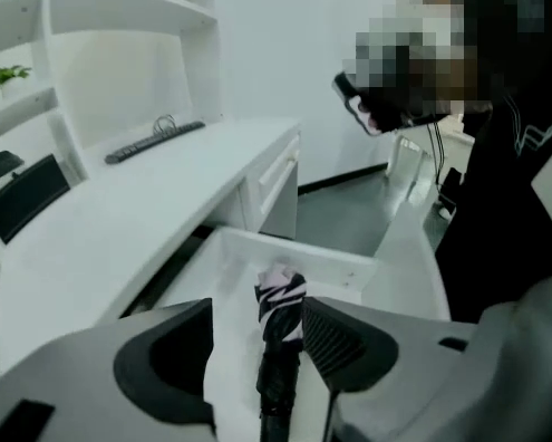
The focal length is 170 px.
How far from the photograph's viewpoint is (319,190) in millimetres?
1750

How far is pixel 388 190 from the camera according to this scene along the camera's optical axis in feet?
5.954

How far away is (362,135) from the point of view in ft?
5.126

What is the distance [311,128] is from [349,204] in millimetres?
796

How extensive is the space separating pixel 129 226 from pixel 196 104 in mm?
924

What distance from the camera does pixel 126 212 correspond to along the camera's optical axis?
163 millimetres

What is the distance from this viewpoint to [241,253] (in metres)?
0.336

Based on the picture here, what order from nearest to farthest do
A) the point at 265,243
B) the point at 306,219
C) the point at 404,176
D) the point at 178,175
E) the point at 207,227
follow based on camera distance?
the point at 178,175, the point at 265,243, the point at 207,227, the point at 306,219, the point at 404,176

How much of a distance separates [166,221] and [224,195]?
0.276 ft

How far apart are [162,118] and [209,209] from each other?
29.72 inches

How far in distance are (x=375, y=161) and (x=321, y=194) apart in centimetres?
96.7

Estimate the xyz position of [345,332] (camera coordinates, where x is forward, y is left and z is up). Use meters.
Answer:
(0.054, -0.026, -0.041)

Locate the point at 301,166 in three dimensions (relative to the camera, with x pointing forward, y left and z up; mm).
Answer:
(1448, -231, 476)

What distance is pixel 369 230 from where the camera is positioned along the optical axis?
53.35 inches

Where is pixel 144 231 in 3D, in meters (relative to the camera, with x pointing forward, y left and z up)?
(0.139, 0.132, -0.011)

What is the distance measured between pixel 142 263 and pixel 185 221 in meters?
0.059

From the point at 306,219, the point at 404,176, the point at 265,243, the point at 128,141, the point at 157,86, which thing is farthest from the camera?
the point at 404,176

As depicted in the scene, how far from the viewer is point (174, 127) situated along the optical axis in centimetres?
61.0

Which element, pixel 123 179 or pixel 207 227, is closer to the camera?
pixel 123 179

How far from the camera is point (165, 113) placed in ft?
2.098

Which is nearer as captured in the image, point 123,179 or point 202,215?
point 202,215

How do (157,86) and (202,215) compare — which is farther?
(157,86)

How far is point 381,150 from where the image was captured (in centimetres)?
187.3
